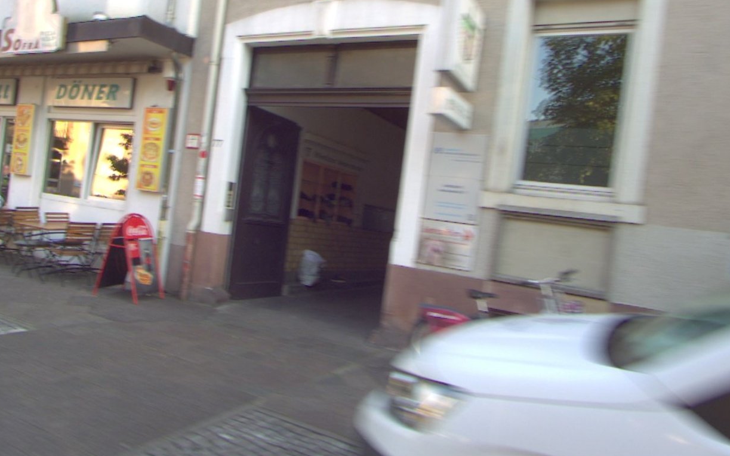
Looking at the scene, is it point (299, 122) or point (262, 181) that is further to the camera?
point (299, 122)

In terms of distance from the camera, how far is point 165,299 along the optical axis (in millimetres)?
7914

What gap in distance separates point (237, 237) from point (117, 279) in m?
1.73

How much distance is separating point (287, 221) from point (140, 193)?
2293mm

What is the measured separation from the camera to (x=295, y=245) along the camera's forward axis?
9.88 metres

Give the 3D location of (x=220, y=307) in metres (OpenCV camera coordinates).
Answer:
(-1.97, 1.03, 7.77)

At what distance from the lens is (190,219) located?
8.14 m

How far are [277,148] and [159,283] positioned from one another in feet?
8.78

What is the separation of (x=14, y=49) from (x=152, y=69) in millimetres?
2112

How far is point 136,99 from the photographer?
29.0 ft

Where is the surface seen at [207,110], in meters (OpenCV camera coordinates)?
(-2.20, -1.56, 7.93)

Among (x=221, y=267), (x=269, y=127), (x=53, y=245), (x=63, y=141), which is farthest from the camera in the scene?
(x=63, y=141)

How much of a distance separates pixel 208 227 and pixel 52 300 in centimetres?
217

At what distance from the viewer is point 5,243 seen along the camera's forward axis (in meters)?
8.75

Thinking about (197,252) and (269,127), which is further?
(269,127)

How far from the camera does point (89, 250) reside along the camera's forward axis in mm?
8247

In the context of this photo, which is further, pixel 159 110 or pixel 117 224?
pixel 117 224

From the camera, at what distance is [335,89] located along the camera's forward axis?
739 cm

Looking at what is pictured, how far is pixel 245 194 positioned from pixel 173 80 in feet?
6.24

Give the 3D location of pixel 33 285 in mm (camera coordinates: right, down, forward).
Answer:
(-4570, 760, 7644)

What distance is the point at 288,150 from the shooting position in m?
9.14

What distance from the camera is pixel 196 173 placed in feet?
26.7

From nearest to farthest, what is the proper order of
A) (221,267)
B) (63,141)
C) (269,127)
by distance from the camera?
(221,267)
(269,127)
(63,141)
